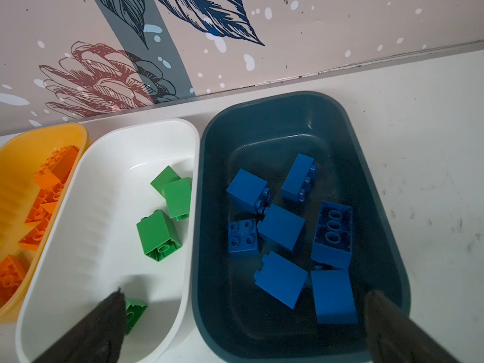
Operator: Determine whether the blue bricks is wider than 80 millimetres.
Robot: No.
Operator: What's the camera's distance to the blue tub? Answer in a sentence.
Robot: Looking through the camera, the blue tub is about 310 millimetres away.
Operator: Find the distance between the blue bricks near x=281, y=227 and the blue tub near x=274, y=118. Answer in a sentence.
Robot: The distance separating the blue bricks and the blue tub is roughly 134 millimetres.
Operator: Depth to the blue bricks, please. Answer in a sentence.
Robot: The distance between the camera and the blue bricks comes out to 239 millimetres.
